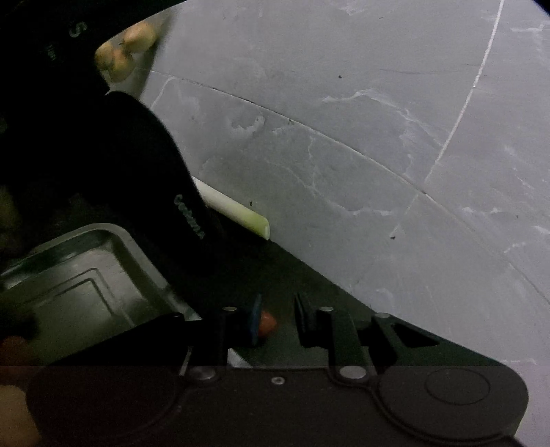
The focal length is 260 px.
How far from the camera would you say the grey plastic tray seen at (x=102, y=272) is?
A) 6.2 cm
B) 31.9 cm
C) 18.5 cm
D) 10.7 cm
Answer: C)
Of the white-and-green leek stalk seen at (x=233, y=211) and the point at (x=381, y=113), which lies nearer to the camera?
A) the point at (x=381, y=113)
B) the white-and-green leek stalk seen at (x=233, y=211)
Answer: A)
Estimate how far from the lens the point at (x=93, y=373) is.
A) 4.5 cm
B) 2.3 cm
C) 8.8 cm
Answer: A)
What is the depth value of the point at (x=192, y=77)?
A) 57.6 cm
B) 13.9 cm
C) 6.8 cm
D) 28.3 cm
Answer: D)
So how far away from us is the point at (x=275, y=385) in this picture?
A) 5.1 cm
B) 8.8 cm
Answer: A)
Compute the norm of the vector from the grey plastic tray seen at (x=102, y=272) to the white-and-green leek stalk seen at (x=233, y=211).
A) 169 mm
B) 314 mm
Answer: A)
